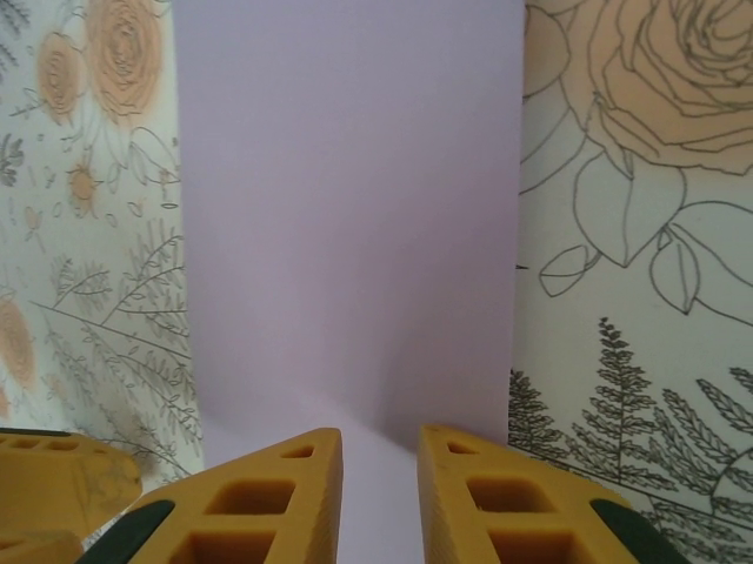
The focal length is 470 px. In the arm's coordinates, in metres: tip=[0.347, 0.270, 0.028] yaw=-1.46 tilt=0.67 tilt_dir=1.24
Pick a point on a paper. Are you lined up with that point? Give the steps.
Paper: pixel (351, 128)
Where the gripper would land, going straight down: (408, 428)
Error right in the image: about -0.014 m
Error up in the image: about 0.065 m
Image right, in the arm's axes = (cos(yaw), sin(yaw)) = (cos(-1.46), sin(-1.46)) = (0.111, -0.994)
Image up, in the arm's axes = (-sin(yaw), cos(yaw)) = (0.994, 0.111)
Move = error right * image right + error up * image up = -0.014 * (0.111, -0.994) + 0.065 * (0.994, 0.111) = (0.063, 0.021) m
Goal = tip + move = (0.347, 0.270) + (0.063, 0.021) = (0.410, 0.291) m
Length of the move = sqrt(0.063^2 + 0.021^2) = 0.066 m
Lined up (within 0.02 m)? 0.066 >= 0.02, so no
